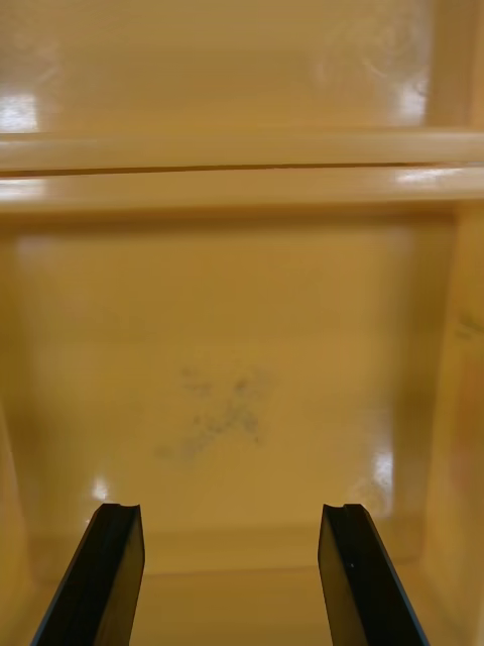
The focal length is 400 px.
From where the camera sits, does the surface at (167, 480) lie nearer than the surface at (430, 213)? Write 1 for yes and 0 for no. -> 0
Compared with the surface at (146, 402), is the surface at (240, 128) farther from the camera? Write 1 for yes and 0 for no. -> 0
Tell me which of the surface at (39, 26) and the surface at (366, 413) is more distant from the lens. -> the surface at (366, 413)
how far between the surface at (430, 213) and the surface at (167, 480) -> 24.9 centimeters
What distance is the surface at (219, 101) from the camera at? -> 22.5 centimeters
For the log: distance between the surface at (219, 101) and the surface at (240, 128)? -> 1.9 centimeters
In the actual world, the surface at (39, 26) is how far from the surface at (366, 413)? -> 30.4 centimeters
